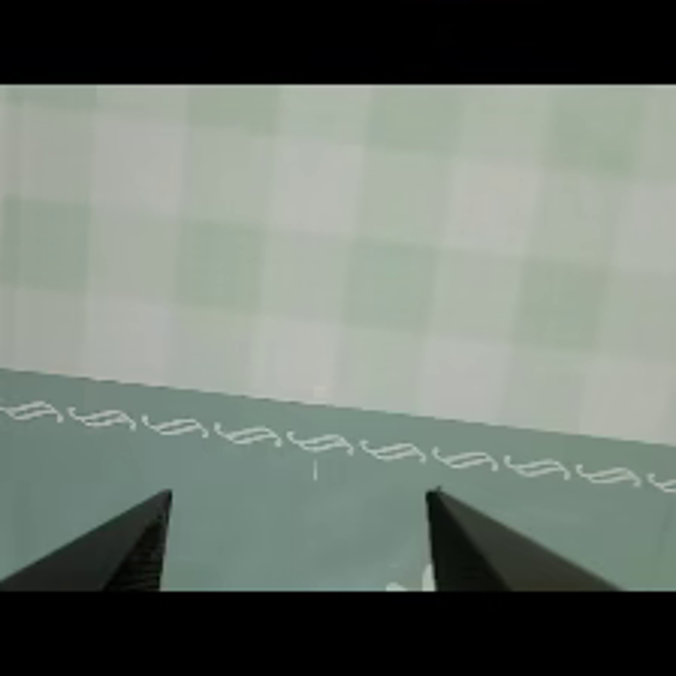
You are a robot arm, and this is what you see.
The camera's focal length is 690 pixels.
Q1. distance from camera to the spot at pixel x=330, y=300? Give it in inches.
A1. 13.5 inches.

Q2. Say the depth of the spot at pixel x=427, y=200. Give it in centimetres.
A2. 33.5 centimetres.

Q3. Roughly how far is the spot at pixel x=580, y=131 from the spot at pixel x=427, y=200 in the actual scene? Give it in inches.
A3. 3.1 inches.

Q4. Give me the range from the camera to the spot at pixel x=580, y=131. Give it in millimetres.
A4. 329 millimetres.

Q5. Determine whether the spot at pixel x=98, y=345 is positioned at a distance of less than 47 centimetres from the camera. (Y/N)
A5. Y.

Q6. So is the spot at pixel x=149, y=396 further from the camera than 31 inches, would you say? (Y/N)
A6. N.

